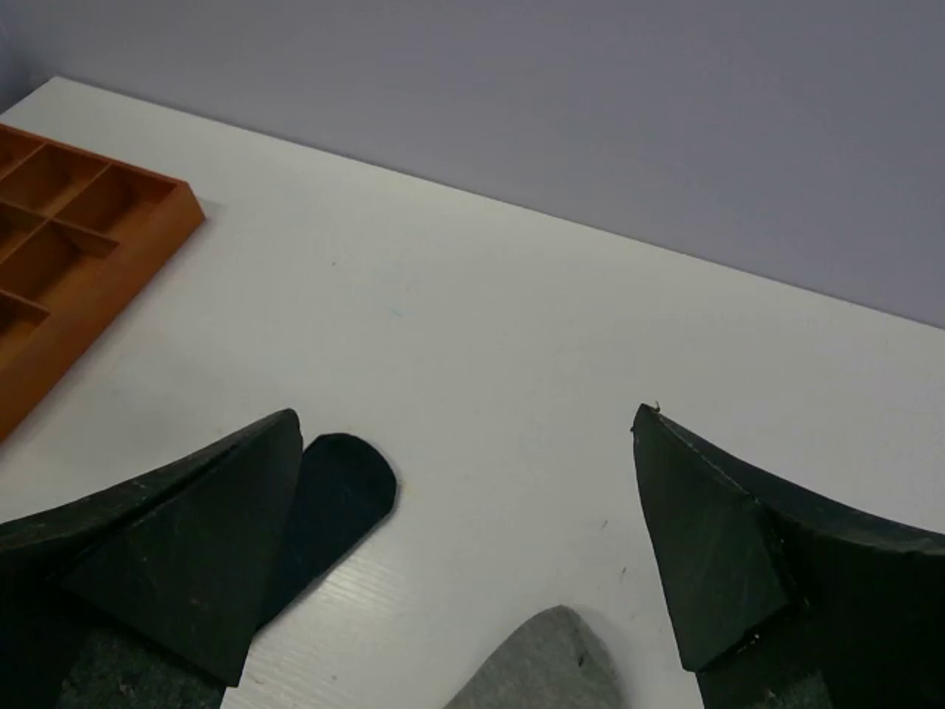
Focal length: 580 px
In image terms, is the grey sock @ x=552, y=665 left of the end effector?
Nope.

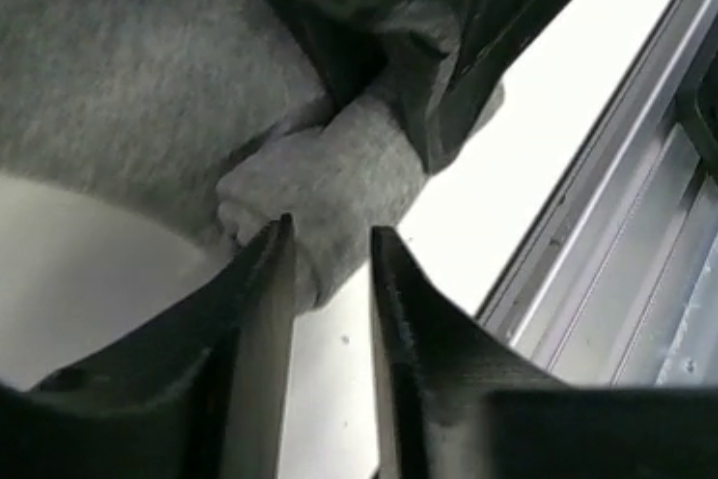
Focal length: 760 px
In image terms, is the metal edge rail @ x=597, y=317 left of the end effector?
Nope.

